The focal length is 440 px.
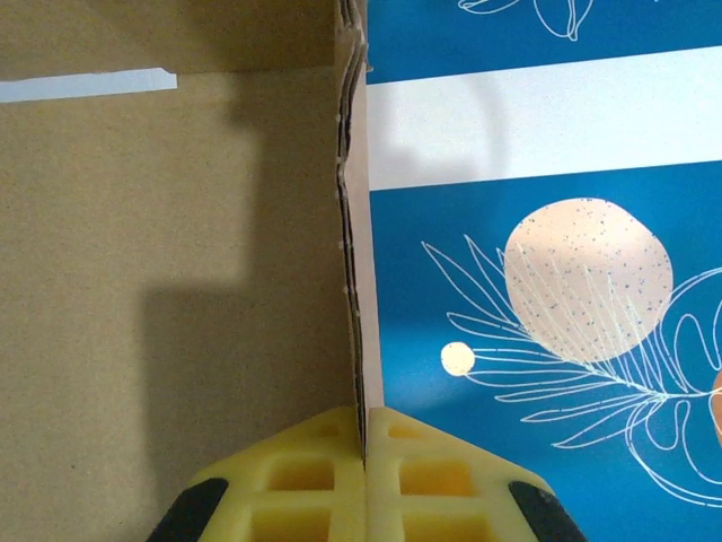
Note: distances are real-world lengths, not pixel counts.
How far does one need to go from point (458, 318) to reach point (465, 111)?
0.752 ft

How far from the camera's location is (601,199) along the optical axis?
46.7 centimetres

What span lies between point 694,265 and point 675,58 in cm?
22.4

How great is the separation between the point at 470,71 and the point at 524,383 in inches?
13.56

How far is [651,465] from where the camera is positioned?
0.442 m

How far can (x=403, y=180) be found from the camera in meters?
0.491

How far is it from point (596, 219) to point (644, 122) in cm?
11.7

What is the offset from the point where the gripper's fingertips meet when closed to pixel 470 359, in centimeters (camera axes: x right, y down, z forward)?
(11.7, 6.0, 37.5)

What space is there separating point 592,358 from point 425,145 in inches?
11.30

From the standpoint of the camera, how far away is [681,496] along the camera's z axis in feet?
1.434

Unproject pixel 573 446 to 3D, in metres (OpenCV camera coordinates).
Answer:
(0.221, 0.180, 0.451)

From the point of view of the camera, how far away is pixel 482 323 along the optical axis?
18.52 inches

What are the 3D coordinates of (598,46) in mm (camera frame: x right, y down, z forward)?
(262, -245, 480)

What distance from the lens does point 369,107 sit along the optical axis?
0.502 meters

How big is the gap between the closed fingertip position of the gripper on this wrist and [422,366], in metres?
0.391

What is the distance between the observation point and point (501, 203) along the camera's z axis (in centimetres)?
47.8

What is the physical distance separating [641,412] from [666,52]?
0.382 metres

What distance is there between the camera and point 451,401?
1.533 ft

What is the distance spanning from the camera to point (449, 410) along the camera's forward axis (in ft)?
1.532

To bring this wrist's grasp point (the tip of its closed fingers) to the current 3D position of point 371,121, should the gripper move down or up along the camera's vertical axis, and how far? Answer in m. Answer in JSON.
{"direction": "up", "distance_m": 0.203}

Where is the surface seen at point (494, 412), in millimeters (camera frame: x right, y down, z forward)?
(142, 148, 462)
